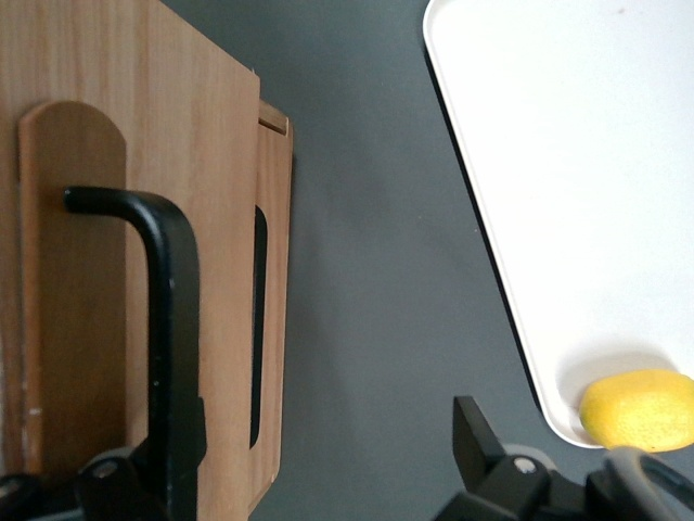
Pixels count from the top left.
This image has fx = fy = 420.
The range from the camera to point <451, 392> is 36.5cm.
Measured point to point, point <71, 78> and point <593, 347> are 36.4cm apart.
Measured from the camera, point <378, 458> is 38.9cm away.
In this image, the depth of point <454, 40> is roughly 33.3cm.
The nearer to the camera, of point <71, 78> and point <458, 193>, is point <71, 78>.
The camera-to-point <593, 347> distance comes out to 32.8cm.
